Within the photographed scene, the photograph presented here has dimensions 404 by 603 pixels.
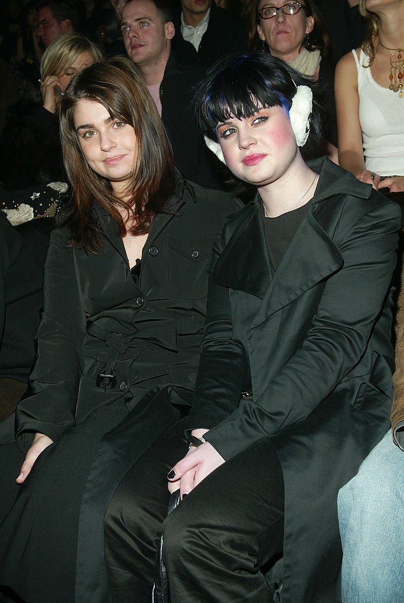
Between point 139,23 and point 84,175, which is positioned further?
point 139,23

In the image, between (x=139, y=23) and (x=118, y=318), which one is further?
(x=139, y=23)

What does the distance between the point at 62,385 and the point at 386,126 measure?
5.68 ft

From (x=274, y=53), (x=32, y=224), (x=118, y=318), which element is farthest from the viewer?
(x=274, y=53)

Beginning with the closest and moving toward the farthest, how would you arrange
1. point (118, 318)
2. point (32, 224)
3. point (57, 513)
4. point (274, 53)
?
point (57, 513), point (118, 318), point (32, 224), point (274, 53)

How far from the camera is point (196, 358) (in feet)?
6.71

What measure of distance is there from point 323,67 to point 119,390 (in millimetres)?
2040

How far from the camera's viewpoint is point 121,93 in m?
2.13

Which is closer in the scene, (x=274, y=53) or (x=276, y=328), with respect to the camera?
(x=276, y=328)

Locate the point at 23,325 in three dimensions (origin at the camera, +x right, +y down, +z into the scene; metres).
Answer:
(-0.65, 0.09, 2.39)

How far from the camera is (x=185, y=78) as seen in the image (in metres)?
3.48

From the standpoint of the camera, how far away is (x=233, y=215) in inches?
82.9

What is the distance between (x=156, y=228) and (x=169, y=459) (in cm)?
76

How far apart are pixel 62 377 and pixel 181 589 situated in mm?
803

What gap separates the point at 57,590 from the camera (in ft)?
5.51

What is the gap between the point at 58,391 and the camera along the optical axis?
2021 mm

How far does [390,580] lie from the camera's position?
144 cm

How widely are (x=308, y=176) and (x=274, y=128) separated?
18 centimetres

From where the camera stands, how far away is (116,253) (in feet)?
7.07

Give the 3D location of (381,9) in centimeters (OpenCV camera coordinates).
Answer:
(73, -118, 267)

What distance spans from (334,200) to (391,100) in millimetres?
1199

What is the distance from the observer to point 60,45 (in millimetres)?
3492

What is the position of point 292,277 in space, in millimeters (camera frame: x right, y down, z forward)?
(243, -64, 1776)
